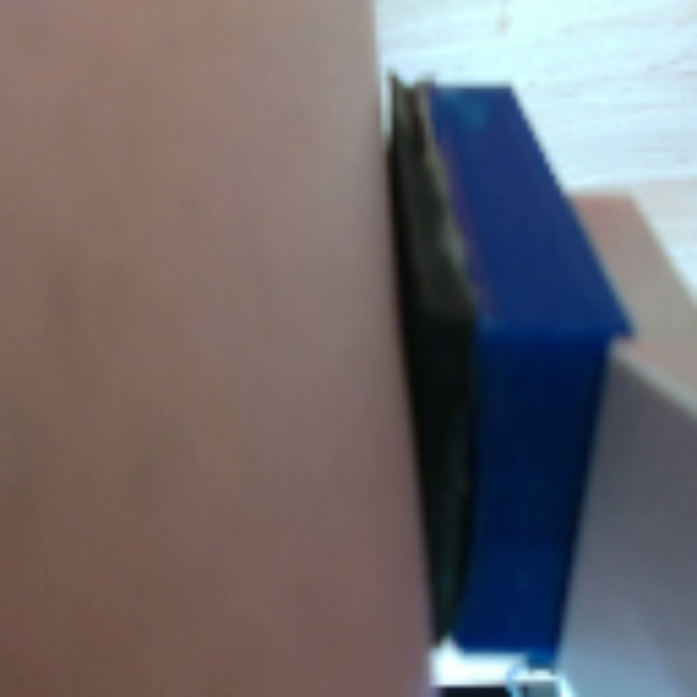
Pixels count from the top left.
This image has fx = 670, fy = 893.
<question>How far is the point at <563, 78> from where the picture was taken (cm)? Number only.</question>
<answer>38.0</answer>
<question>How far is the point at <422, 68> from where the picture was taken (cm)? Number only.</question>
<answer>37.7</answer>
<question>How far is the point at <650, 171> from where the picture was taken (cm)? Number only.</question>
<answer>40.4</answer>
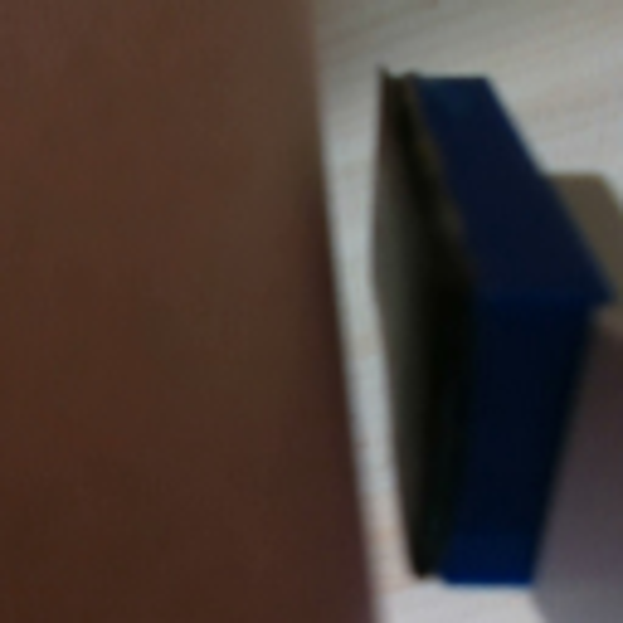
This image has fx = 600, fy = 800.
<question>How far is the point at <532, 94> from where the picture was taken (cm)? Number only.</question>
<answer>11.6</answer>
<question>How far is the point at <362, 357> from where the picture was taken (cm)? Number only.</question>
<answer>14.4</answer>
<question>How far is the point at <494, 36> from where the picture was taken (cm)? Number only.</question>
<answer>11.1</answer>
